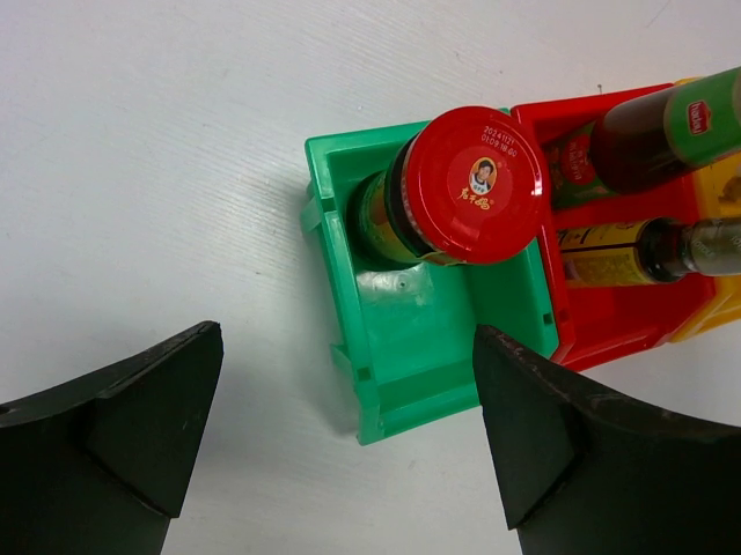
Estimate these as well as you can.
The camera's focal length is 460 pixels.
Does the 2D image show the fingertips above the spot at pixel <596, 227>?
No.
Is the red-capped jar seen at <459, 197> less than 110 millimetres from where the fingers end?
Yes.
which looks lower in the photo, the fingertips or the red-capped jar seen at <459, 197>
The fingertips.
